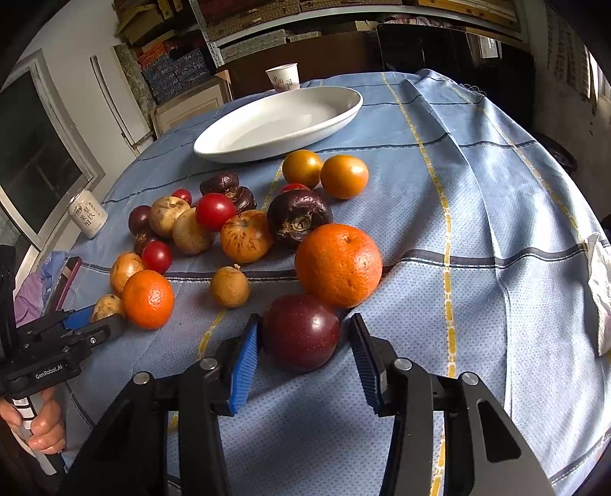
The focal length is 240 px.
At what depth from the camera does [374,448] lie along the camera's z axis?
0.081 meters

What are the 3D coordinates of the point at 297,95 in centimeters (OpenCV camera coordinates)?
(-1.8, -30.9, 36.1)

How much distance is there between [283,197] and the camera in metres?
0.147

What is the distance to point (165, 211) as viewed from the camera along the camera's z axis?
196 mm

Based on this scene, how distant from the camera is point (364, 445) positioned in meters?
0.084

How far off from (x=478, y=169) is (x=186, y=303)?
0.295 m

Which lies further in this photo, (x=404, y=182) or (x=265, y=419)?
(x=404, y=182)

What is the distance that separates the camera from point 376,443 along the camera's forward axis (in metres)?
0.083

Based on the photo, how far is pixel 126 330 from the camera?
0.525 feet

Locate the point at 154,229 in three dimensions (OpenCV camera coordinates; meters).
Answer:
(-0.153, -0.031, 0.199)

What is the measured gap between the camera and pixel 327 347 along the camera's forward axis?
0.102 metres

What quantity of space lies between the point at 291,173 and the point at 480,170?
0.189 m

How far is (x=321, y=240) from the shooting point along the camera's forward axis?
119mm

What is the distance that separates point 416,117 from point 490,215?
8.17 inches

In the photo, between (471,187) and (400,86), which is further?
(400,86)

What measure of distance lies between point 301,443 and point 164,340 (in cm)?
12.3

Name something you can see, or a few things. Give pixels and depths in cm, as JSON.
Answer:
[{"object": "dark red plum", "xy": [302, 331], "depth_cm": 10.0}]

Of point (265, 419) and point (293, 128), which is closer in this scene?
point (265, 419)
